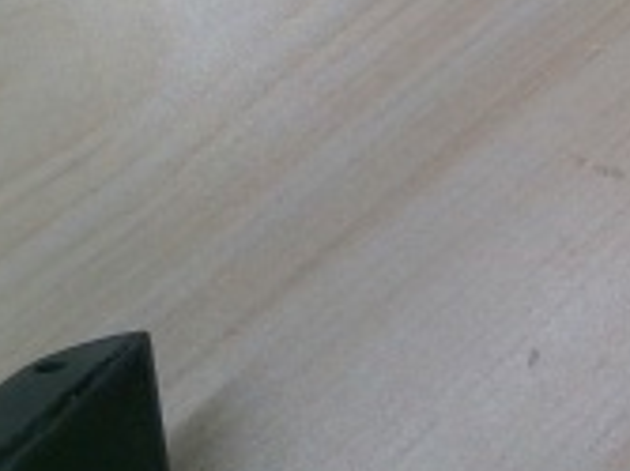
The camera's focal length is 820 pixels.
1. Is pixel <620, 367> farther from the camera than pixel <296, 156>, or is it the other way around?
Given pixel <620, 367> and pixel <296, 156>, the farther one from the lens is pixel <296, 156>.
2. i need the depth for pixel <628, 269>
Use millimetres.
In this image, the depth of pixel <628, 269> is roughly 108 mm.
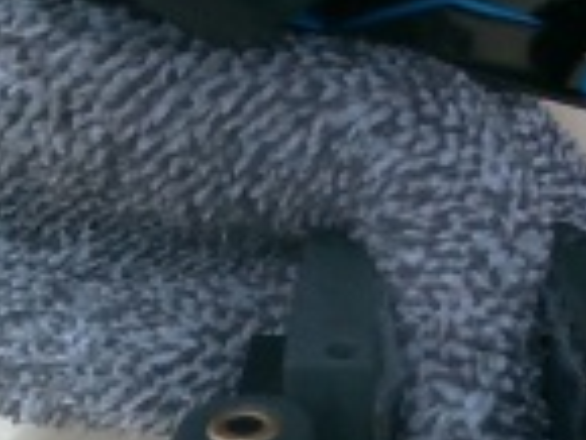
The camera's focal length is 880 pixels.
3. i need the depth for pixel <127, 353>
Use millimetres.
In this image, the depth of pixel <127, 353> is roughly 102 mm.
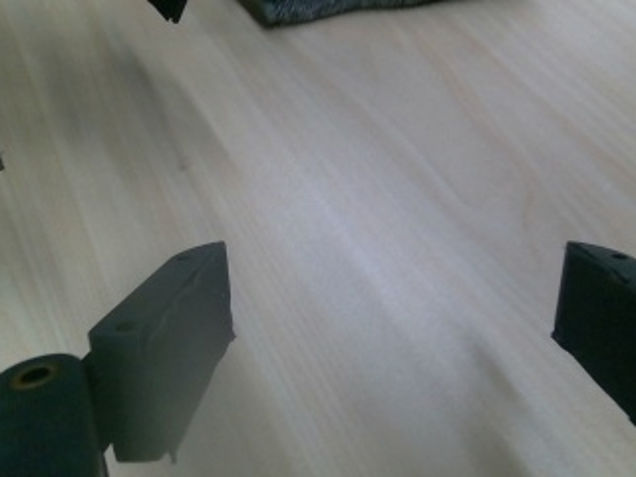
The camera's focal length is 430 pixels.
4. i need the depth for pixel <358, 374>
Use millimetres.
In this image, the depth of pixel <358, 374> is roughly 131 mm.
